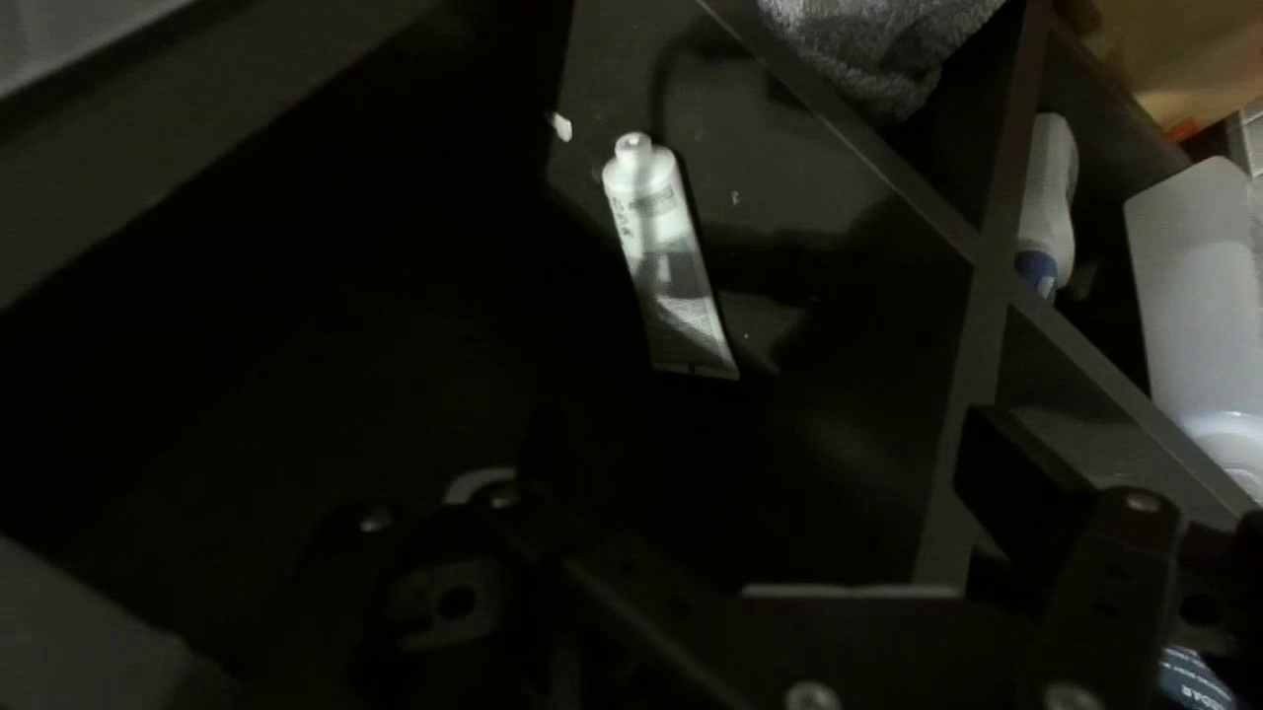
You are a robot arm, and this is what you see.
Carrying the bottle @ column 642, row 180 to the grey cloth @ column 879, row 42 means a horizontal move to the right in the frame.
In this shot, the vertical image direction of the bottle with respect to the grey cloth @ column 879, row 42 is down.
